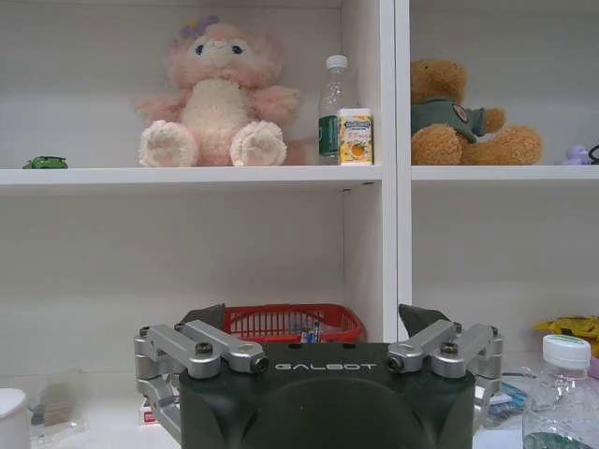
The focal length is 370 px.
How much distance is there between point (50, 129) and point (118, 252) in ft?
0.820

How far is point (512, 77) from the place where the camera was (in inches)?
28.11

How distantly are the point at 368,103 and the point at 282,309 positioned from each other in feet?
1.270

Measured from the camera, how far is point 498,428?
0.456 metres

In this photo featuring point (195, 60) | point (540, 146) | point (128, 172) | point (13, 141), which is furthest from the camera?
point (13, 141)

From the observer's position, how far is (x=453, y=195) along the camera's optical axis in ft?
2.331

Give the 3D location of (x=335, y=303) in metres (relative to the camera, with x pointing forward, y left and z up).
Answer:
(0.701, -0.077, -0.146)

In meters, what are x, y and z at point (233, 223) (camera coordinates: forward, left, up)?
(0.681, 0.114, 0.007)

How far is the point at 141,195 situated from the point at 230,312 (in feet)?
0.877

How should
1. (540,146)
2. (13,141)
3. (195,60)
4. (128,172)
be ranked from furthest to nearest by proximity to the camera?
(13,141), (195,60), (540,146), (128,172)

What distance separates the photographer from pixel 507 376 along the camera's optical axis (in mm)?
579

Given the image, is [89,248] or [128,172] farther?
[89,248]

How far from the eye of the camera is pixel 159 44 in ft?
2.160

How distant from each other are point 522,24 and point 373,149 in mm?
496

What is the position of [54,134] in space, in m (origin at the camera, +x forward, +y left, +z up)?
(0.653, 0.431, 0.167)

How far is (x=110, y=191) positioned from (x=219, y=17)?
373 millimetres

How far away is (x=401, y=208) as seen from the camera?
0.463m

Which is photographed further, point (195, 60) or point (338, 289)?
point (338, 289)

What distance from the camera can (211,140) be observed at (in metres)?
0.525

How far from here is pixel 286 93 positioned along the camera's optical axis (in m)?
0.559

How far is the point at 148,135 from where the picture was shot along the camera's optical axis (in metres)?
0.452

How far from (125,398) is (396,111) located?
586mm

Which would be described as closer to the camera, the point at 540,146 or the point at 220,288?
the point at 540,146
